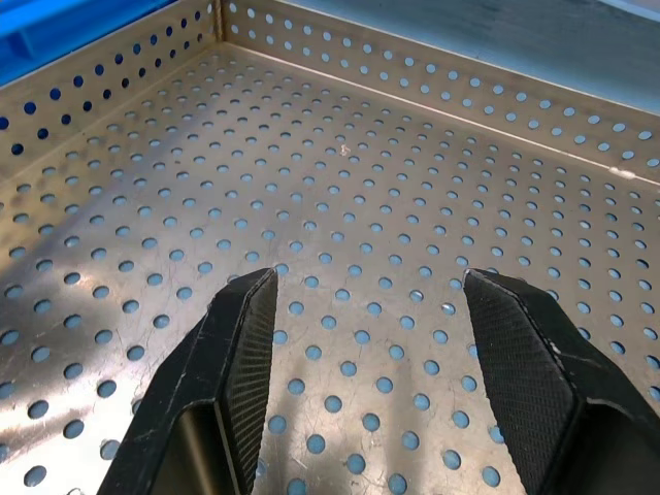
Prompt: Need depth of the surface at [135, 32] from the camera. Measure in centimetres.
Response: The camera is 23.9 cm from the surface at [135, 32].

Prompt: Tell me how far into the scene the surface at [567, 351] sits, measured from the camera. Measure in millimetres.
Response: 65 mm.

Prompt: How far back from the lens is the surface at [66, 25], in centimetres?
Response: Estimated at 20.4 cm.

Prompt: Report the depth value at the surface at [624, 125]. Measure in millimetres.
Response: I'd say 252 mm.

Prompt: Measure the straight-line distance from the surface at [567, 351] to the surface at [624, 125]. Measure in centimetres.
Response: About 25.8 cm, straight-line.

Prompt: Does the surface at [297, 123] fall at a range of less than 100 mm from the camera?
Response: nope

